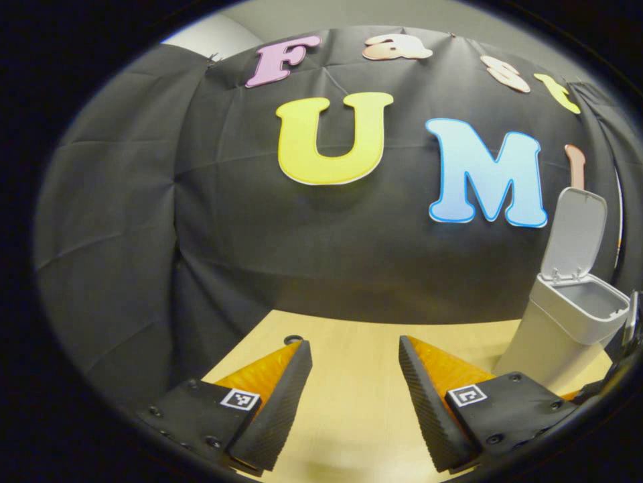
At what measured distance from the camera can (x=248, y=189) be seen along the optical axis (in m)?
0.64

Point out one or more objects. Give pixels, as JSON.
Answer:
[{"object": "garbage bin", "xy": [559, 335]}]

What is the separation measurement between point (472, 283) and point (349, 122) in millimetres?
626

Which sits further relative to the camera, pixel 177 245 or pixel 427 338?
pixel 177 245

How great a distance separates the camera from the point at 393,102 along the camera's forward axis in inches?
18.19

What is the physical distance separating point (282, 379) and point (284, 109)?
73.7cm

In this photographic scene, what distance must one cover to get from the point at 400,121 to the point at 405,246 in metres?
0.40

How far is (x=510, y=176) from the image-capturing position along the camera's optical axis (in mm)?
388

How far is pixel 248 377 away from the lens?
0.290 feet

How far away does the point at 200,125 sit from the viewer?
68.0 centimetres

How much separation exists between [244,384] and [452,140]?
64.6 cm

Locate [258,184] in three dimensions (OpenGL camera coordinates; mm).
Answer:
(-199, 198, -627)

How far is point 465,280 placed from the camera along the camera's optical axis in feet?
1.60

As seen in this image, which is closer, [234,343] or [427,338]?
[427,338]

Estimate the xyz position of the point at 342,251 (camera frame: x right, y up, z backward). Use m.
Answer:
(0.057, -0.030, -0.582)

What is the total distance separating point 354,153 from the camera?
521 mm

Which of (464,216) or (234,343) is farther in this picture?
(234,343)

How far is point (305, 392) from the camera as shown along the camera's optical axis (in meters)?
0.35
